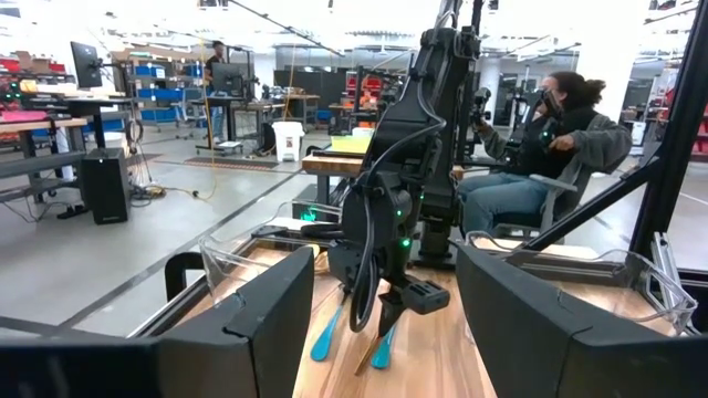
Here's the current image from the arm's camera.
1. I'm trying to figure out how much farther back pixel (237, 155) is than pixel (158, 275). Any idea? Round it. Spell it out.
Eleven feet.
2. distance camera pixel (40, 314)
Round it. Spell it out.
Six feet.
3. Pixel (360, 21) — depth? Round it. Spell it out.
Sixteen feet.
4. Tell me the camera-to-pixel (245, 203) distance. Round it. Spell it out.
Twelve feet.
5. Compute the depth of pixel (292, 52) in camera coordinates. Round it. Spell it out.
Seventeen feet.
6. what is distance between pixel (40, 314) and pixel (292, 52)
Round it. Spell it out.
Fourteen feet.
